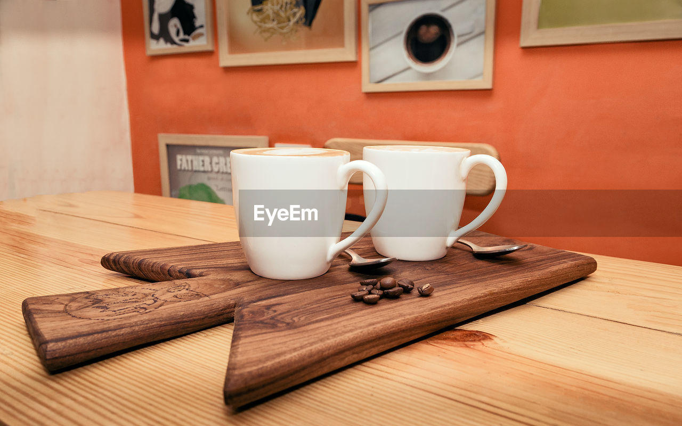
- farther of the spot at 406,206 and the board handle located at 124,318: the spot at 406,206
- straight-line distance the board handle located at 124,318 to the coffee foam in mug located at 291,152: 175 mm
- the white ceramic mug located at 297,208 distance from the wooden serving board located at 284,310: 78 mm
